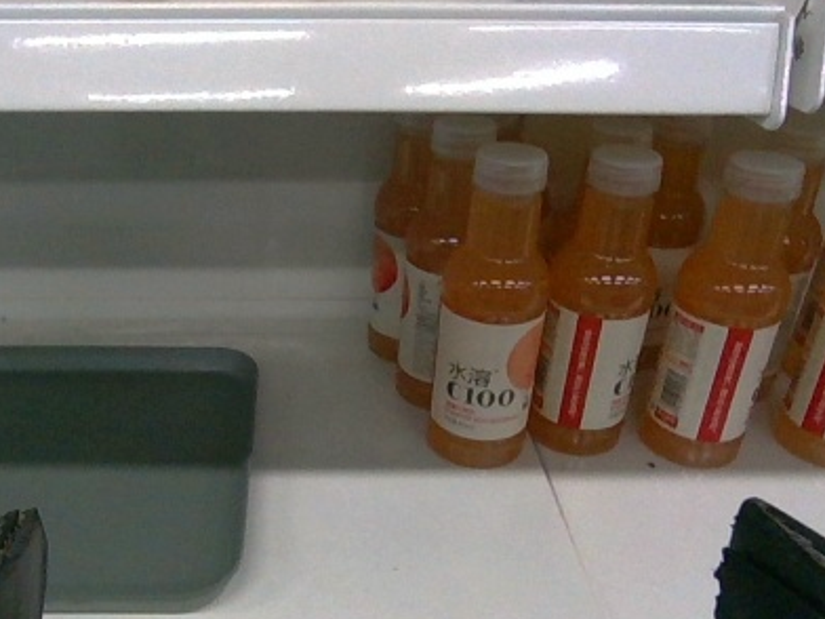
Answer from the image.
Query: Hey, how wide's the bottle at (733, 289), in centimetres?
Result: ~6 centimetres
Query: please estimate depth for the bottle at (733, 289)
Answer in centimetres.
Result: ~48 centimetres
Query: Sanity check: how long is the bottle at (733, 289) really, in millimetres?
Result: ~195 millimetres
